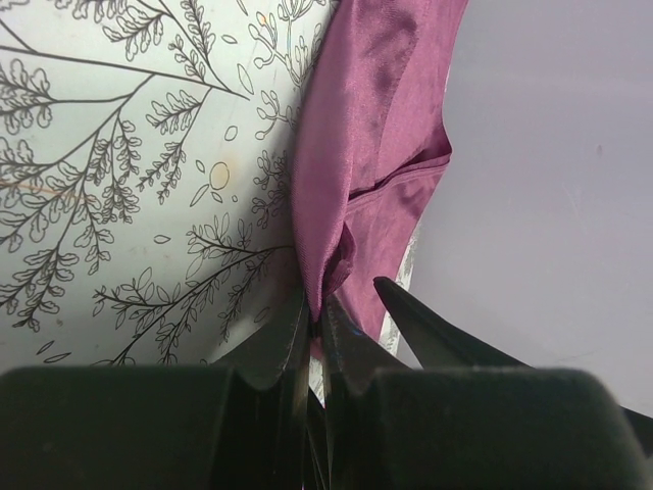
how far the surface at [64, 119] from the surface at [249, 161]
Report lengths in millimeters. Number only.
64
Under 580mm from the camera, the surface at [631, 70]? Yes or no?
Yes
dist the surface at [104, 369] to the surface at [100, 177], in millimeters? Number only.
68
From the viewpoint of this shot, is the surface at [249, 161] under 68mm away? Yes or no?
No
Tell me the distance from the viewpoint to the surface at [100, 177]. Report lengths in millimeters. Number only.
89
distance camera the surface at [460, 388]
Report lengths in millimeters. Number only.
32
